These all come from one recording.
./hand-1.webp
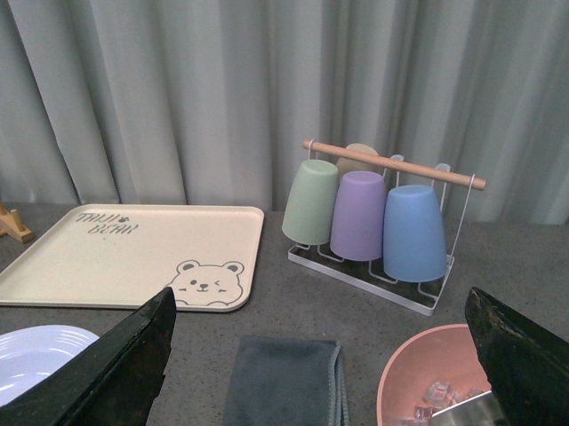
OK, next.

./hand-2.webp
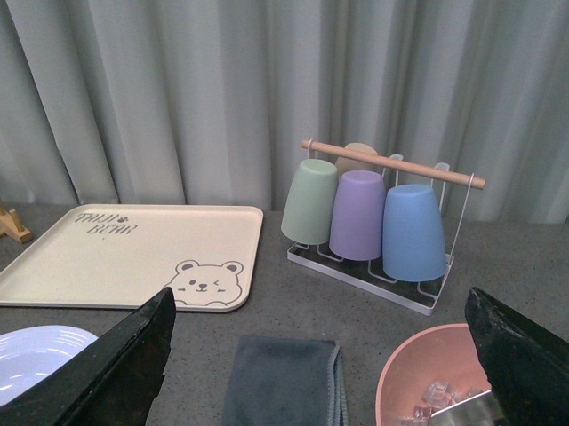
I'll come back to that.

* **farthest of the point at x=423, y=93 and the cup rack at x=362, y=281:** point at x=423, y=93
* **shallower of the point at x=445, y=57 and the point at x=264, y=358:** point at x=264, y=358
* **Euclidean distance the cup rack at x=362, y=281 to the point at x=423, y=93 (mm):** 345
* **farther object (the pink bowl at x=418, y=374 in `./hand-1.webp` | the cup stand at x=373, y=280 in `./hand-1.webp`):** cup stand
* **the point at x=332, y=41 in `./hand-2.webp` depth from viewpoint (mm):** 566
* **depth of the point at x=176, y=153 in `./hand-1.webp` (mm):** 667
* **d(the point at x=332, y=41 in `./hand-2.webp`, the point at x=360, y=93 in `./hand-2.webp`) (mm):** 99
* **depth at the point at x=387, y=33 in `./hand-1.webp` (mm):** 545
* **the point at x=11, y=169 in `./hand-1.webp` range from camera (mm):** 709
